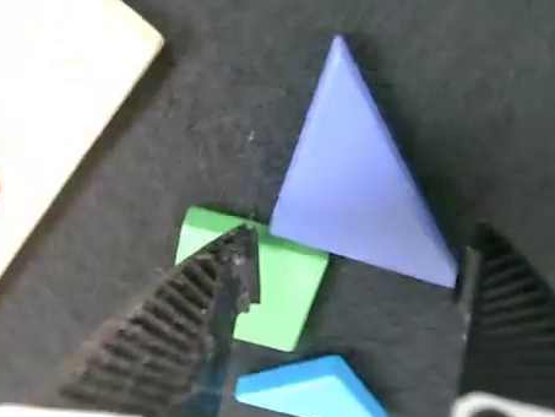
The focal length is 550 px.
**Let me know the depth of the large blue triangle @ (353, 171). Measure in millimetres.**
118 mm

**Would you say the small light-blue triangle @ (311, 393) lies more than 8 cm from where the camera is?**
yes

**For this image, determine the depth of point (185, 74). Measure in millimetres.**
120 mm

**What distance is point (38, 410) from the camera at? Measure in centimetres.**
8.2 cm

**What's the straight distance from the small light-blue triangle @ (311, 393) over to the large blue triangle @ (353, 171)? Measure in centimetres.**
7.7 cm

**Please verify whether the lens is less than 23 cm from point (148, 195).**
yes

